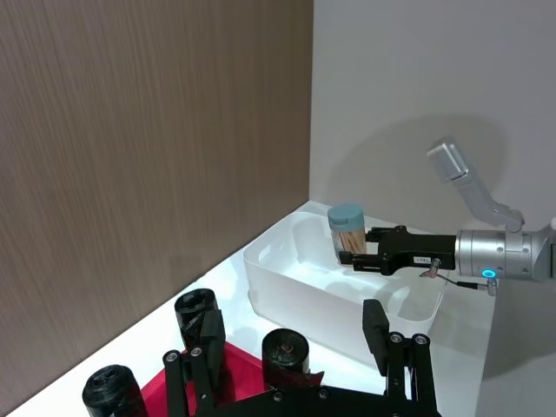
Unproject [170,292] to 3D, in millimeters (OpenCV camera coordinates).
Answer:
(-200, 163, 626)

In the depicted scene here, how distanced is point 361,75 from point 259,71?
24.5cm

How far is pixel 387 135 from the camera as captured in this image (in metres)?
0.787

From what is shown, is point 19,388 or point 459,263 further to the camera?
point 19,388

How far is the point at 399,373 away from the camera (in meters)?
0.146

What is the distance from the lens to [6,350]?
1.367 feet

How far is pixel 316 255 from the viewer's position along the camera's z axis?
0.691 m

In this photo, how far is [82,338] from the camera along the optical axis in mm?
497

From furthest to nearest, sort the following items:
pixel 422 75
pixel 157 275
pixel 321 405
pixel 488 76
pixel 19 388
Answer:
1. pixel 422 75
2. pixel 488 76
3. pixel 157 275
4. pixel 19 388
5. pixel 321 405

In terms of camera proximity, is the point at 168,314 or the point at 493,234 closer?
the point at 493,234

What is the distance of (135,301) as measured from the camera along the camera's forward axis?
56.3 cm

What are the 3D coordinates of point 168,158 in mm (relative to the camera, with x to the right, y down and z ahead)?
(-178, -72, 551)

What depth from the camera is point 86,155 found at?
442 mm

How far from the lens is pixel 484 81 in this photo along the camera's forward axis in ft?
2.102

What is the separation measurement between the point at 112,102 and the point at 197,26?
0.619 ft

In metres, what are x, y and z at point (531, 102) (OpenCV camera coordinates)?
(0.455, -0.184, 0.614)

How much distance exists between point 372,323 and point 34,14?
0.449 m

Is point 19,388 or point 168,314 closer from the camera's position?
point 19,388

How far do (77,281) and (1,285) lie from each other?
89 millimetres

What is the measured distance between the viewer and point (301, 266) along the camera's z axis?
697 mm

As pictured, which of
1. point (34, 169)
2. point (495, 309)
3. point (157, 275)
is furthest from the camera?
point (495, 309)

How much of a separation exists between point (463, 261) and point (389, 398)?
32.6 cm

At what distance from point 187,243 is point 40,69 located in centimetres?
35.1
